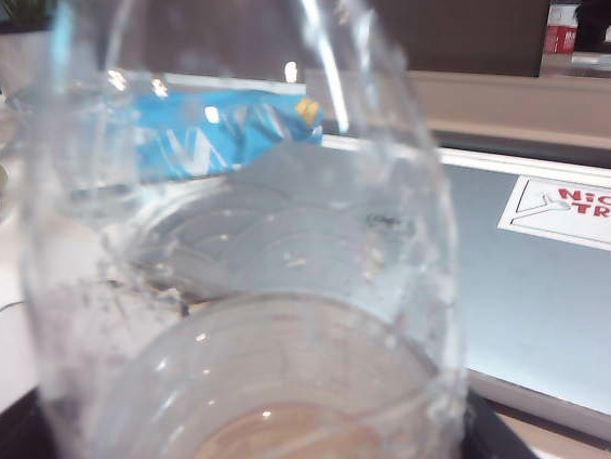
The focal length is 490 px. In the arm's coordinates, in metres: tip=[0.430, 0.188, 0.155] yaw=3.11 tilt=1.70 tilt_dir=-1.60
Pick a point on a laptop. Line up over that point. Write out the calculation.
Laptop: at (557, 298)
Spot straight below the gripper: below the picture
Error right in the picture ≈ 0.139 m
Error up in the picture ≈ 0.152 m
Picture right, in the arm's axes = (cos(yaw), sin(yaw)) = (cos(3.11), sin(3.11)) = (-1.000, 0.032)
Picture up, in the arm's axes = (-sin(yaw), cos(yaw)) = (-0.032, -1.000)
Move = error right × picture right + error up × picture up = 0.139 × (-1.000, 0.032) + 0.152 × (-0.032, -1.000) = (-0.144, -0.148) m
New position = tip + move = (0.430, 0.188) + (-0.144, -0.148) = (0.286, 0.040) m
Distance to move = √((-0.144)² + (-0.148)²) = 0.206 m
Lined up to begin with (within 0.02 m)? 0.206 ≥ 0.02, so no
